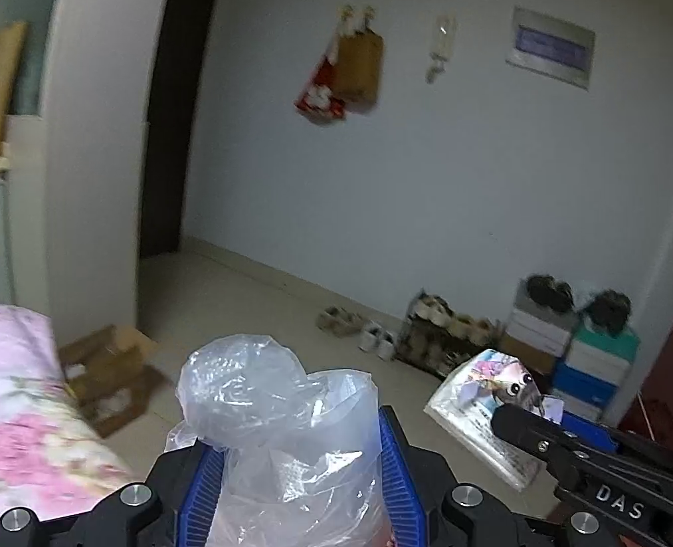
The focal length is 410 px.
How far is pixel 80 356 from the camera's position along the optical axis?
3.283ft

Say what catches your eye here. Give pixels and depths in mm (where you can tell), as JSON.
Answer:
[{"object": "crumpled clear plastic bag", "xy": [291, 482]}, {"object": "flattened cardboard box", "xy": [112, 376], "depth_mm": 989}]

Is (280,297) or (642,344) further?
(280,297)

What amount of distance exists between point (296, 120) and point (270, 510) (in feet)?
6.883

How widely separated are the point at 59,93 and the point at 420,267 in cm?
163.6

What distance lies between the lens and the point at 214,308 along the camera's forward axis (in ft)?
6.203

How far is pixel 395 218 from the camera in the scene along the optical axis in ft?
6.332

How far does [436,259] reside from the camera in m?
1.890

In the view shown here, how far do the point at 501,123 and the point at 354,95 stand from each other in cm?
66.4

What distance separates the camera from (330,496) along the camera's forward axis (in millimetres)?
97

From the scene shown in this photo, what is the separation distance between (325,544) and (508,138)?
5.994 feet

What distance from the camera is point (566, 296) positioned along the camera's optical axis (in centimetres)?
145.8

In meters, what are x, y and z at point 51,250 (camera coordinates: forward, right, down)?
(0.858, -0.716, -0.079)

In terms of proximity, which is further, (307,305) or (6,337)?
(307,305)

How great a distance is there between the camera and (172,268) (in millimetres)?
2206

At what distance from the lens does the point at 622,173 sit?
4.687ft

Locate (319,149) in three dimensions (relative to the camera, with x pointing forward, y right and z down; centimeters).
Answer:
(200.0, -7.8, -62.3)

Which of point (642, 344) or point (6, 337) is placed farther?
point (642, 344)
